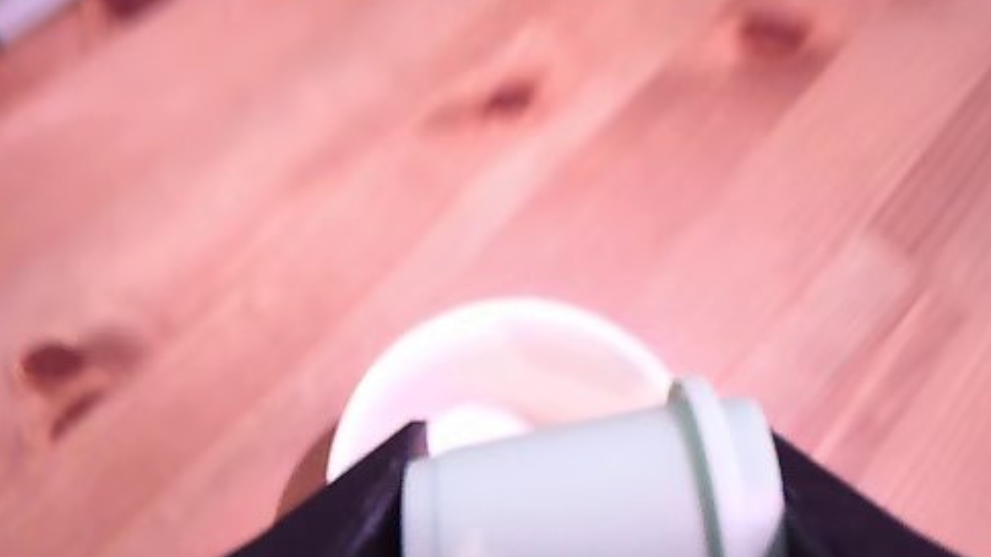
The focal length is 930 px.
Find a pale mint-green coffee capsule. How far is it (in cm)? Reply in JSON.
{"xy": [608, 539], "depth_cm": 9.5}
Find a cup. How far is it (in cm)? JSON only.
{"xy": [496, 368], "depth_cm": 23.8}
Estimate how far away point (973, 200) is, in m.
0.338
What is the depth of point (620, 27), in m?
0.345
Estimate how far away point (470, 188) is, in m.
0.310
